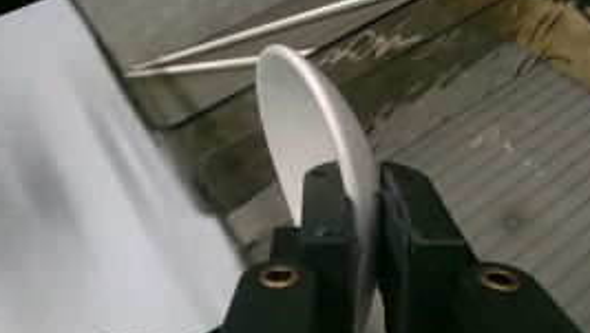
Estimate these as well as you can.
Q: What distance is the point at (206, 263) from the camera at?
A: Roughly 10.2 inches.
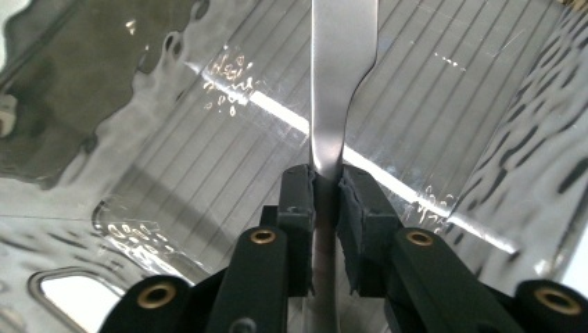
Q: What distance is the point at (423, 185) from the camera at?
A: Roughly 5.9 inches.
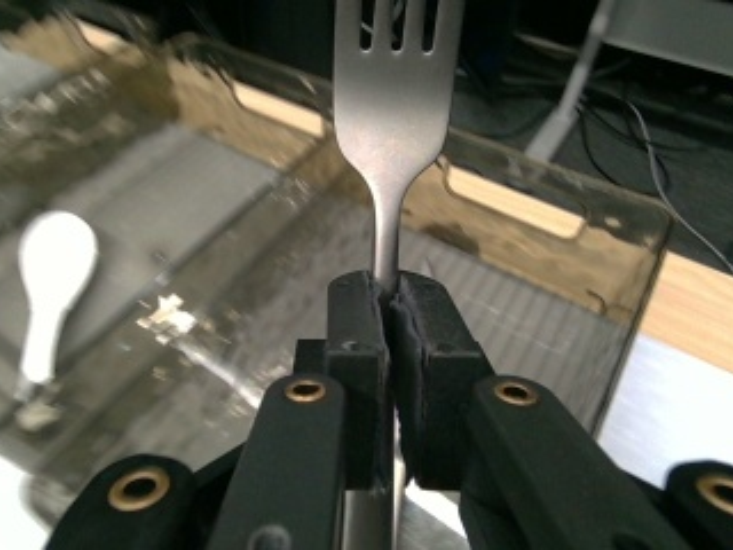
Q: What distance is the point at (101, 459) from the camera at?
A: Roughly 7.2 inches.
